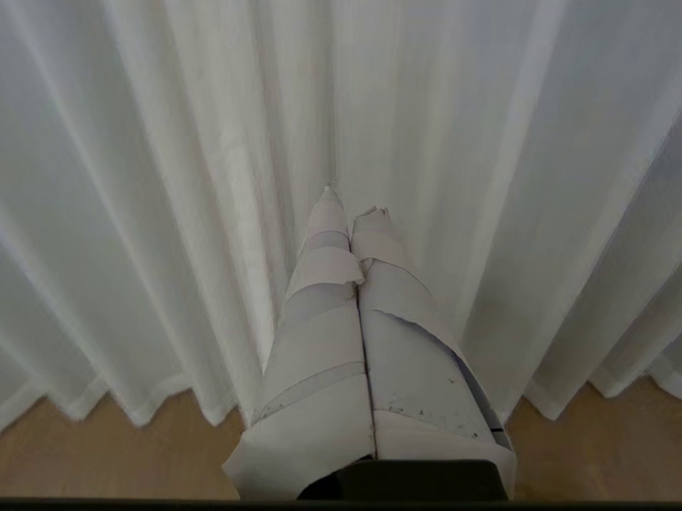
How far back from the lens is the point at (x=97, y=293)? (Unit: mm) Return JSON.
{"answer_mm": 881}
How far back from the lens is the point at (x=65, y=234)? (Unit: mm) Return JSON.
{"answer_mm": 769}
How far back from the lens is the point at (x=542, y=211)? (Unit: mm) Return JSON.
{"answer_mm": 805}
